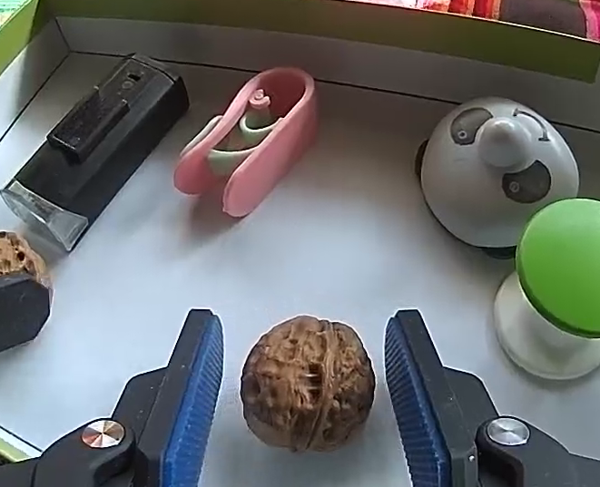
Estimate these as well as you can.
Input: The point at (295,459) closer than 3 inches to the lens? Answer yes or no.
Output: No
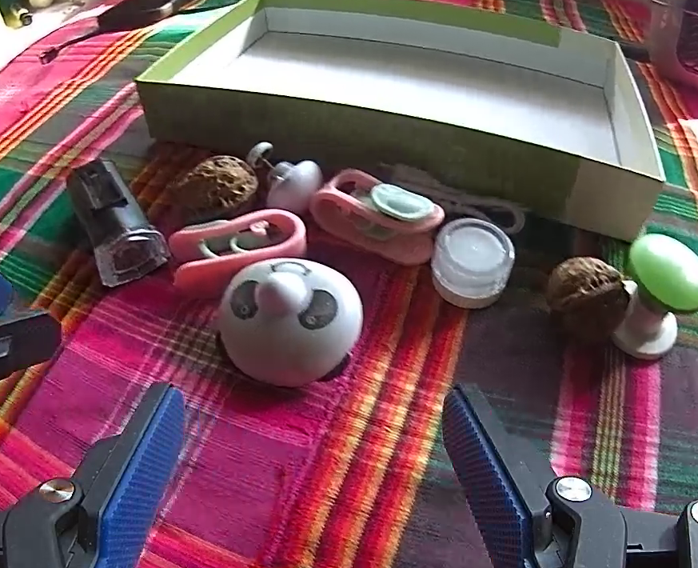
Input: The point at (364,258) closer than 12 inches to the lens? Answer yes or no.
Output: Yes
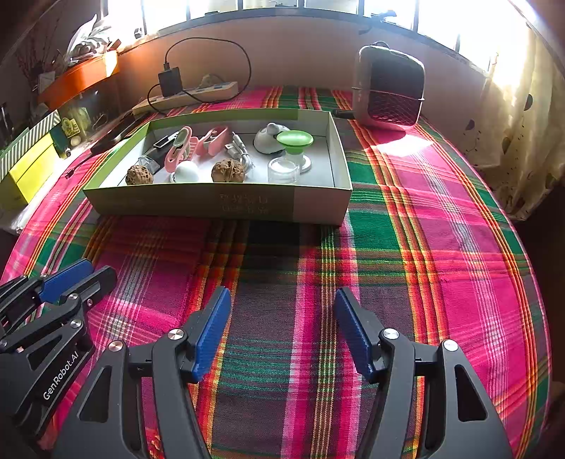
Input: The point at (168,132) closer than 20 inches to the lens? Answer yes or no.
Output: Yes
